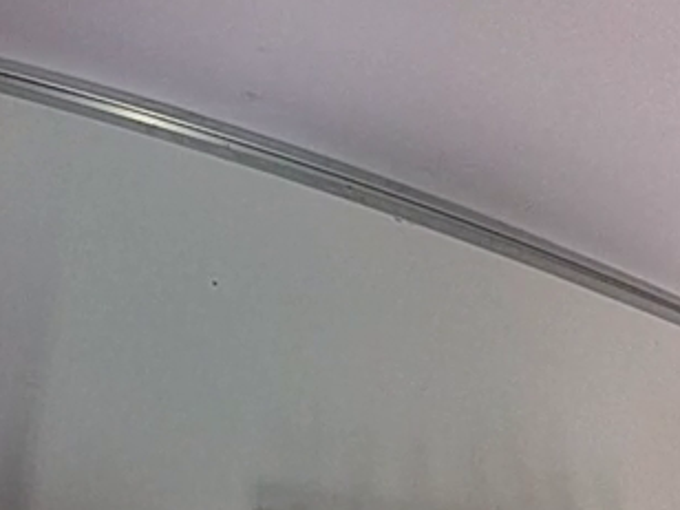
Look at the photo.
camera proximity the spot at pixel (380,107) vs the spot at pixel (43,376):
The spot at pixel (43,376)
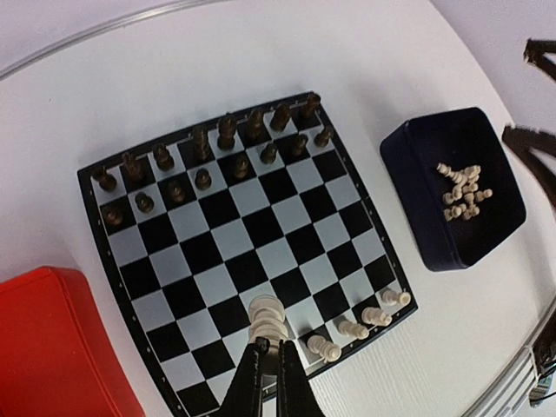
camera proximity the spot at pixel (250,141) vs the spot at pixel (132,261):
The spot at pixel (132,261)
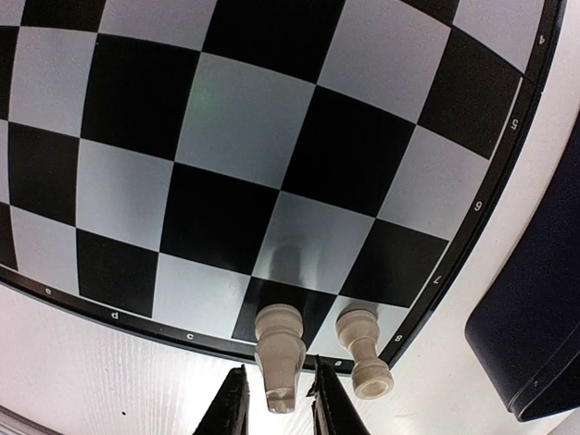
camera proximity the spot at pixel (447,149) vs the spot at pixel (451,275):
The spot at pixel (447,149)
